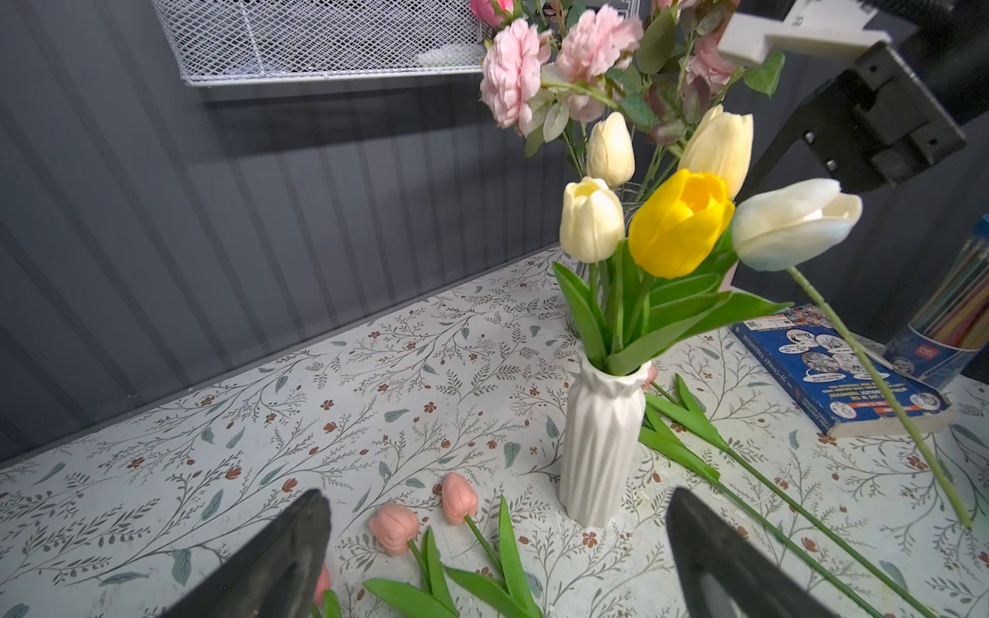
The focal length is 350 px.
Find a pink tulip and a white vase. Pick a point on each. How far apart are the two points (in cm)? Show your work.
Pink tulip: at (393, 524), depth ≈ 31.6 cm
White vase: at (606, 400), depth ≈ 25.5 cm
Difference across the image ≈ 21.3 cm
Depth difference = 31.6 − 25.5 = 6.1 cm
Distance = √(difference across the image² + depth difference²) = √(21.3² + 6.1²) = 22.2 cm
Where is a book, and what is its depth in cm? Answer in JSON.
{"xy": [795, 342], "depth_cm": 49.4}
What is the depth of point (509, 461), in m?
0.394
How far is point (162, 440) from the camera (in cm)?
43.4
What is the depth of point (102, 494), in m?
0.379
